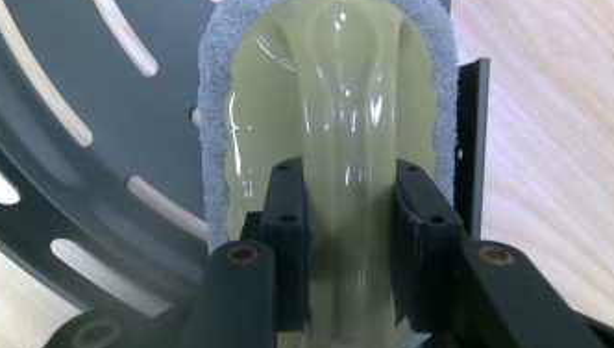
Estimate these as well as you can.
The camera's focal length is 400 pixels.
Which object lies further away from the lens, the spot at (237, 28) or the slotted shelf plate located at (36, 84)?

the slotted shelf plate located at (36, 84)

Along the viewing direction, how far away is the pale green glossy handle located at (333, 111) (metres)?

0.089 m

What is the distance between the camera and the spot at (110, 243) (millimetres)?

173 mm

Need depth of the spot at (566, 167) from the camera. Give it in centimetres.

16.7 cm

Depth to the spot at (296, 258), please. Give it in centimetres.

7.7 cm

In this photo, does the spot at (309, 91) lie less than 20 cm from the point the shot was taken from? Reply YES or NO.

YES

